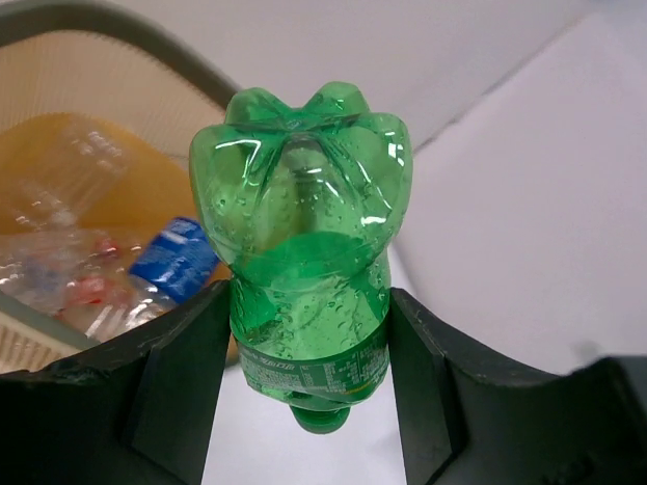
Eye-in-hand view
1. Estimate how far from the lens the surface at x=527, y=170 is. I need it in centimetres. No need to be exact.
approximately 77 cm
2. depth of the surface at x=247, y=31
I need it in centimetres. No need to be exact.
approximately 51 cm
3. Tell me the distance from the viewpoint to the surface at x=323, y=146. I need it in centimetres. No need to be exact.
approximately 10 cm
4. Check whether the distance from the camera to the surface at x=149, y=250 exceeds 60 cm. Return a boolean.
false
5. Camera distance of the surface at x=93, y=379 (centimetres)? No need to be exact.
approximately 6 cm
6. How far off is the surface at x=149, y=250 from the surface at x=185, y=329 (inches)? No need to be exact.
approximately 11 in
